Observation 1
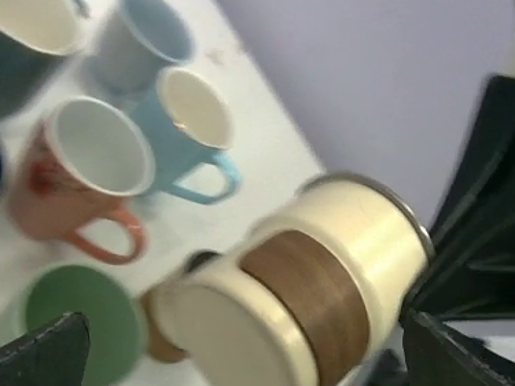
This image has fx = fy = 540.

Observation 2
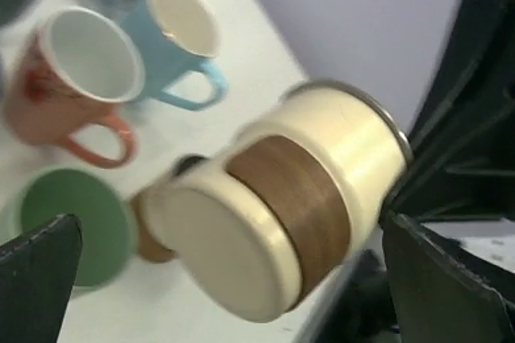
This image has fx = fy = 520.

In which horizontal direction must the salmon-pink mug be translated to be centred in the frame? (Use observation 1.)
Right.
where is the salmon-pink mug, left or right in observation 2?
Left.
